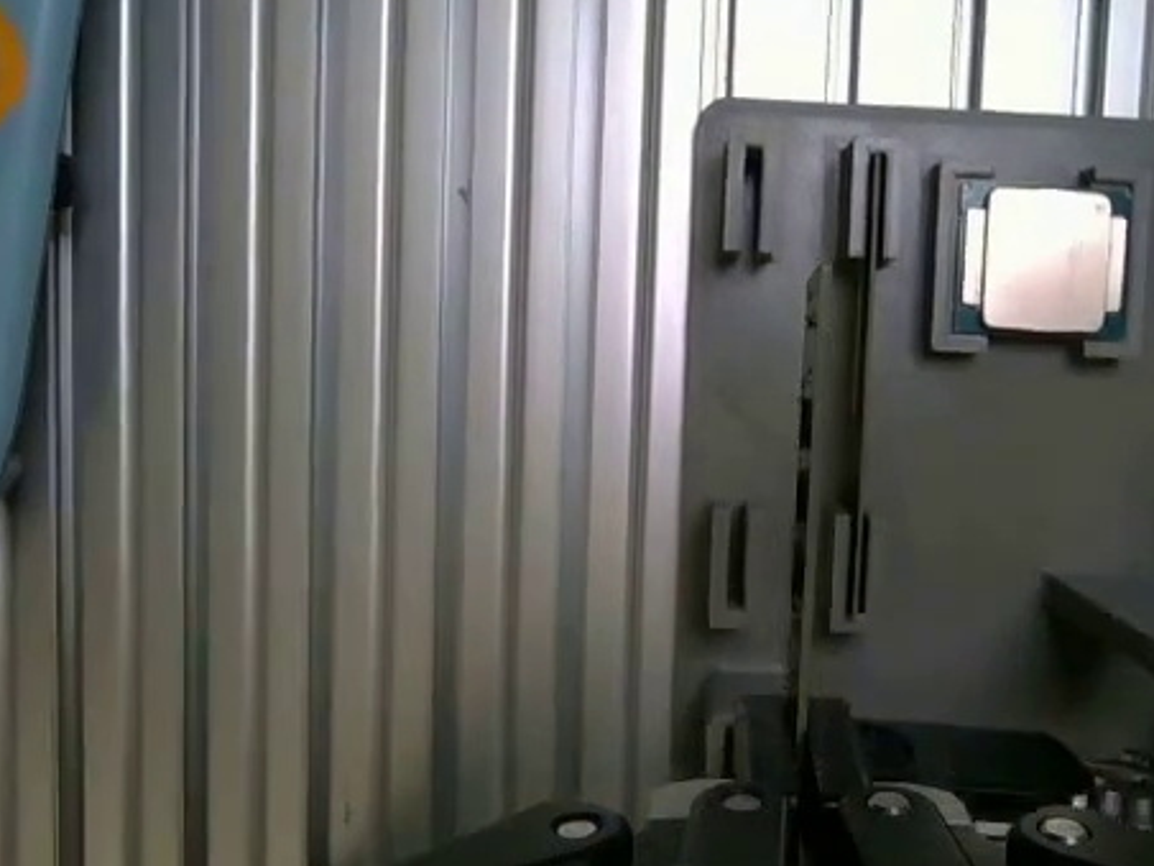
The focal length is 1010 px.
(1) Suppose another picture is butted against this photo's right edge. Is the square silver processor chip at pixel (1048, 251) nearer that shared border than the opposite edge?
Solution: yes
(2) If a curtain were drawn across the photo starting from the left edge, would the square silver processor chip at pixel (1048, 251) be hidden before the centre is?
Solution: no
